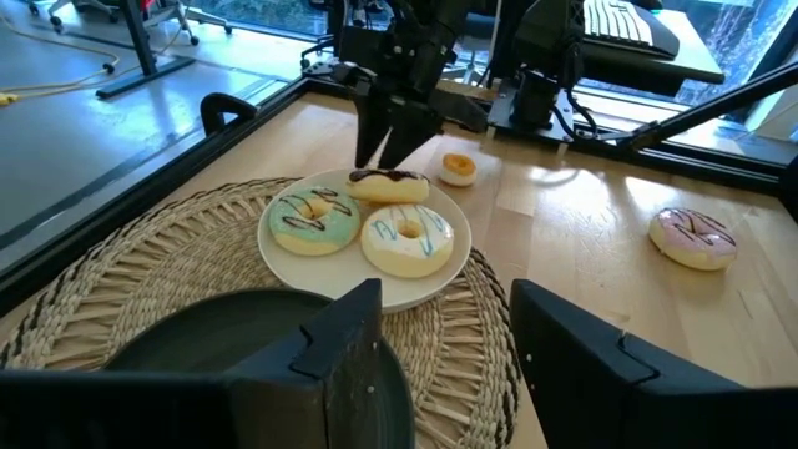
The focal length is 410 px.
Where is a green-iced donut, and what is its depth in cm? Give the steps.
Position in the image: (314, 213)
Edges: (269, 221), (359, 221)
Span in the image = 359 − 269 = 90 px
Actual span ≈ 8.0 cm
Depth = focal length × actual span / span in the image = 410 × 8.0 / 90 = 36.4 cm
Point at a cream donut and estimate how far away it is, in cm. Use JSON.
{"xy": [691, 237], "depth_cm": 41.6}
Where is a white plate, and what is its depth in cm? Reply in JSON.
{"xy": [326, 275], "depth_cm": 34.9}
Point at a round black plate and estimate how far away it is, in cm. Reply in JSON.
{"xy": [197, 342], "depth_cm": 27.7}
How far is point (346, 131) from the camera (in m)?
0.578
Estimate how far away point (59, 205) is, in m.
1.745
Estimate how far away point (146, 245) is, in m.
0.363
